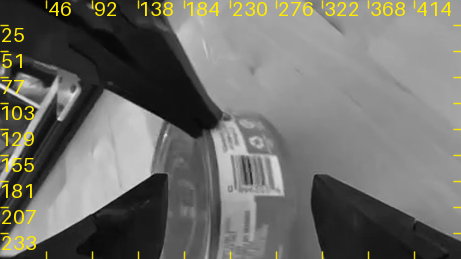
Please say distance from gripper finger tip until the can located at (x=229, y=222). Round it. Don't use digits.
One centimetre
